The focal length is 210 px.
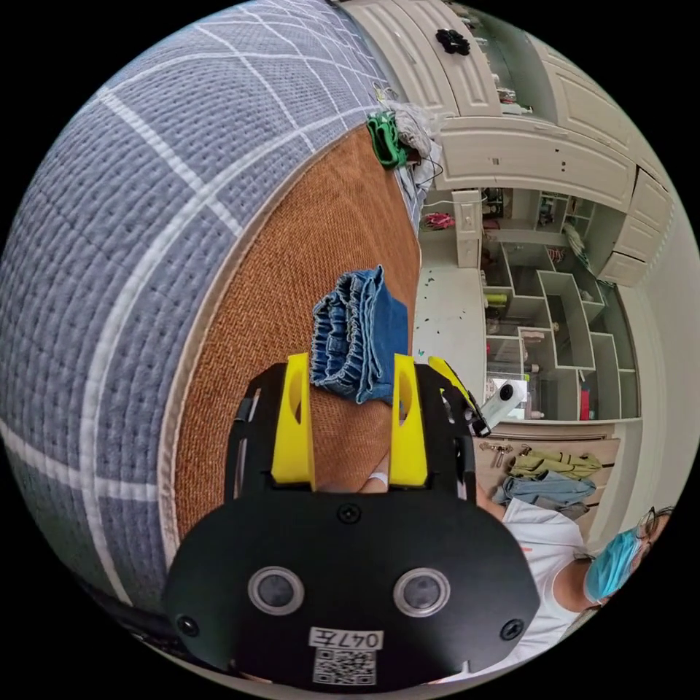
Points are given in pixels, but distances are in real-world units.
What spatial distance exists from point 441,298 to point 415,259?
5.303ft

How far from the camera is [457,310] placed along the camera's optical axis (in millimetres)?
2289

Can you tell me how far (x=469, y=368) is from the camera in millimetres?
2012

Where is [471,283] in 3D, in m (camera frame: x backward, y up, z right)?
(-2.306, 0.940, 1.563)

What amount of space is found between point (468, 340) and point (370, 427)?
6.792 ft

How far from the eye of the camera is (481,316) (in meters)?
2.135

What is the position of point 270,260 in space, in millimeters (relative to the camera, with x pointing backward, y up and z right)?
(-224, 116, -99)

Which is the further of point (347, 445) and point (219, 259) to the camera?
point (347, 445)

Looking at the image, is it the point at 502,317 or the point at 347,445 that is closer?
the point at 347,445

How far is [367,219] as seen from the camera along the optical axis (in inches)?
19.22

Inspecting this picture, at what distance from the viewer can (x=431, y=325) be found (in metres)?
2.383

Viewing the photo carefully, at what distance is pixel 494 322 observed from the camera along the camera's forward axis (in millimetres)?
2291

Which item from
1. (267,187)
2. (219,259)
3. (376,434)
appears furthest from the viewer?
(376,434)

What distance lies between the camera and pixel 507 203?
1870mm

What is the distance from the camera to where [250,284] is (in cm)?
20.1

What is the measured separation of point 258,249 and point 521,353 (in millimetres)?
2614

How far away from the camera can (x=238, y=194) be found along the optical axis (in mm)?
165

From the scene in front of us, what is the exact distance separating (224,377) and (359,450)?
0.406 m

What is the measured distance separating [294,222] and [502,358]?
8.996ft

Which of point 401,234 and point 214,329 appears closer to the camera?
point 214,329

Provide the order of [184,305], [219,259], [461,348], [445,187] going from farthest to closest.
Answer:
[461,348]
[445,187]
[219,259]
[184,305]

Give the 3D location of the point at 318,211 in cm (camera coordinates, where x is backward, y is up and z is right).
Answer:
(-30.7, 25.3, -5.8)

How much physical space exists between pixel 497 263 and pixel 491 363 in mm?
1688
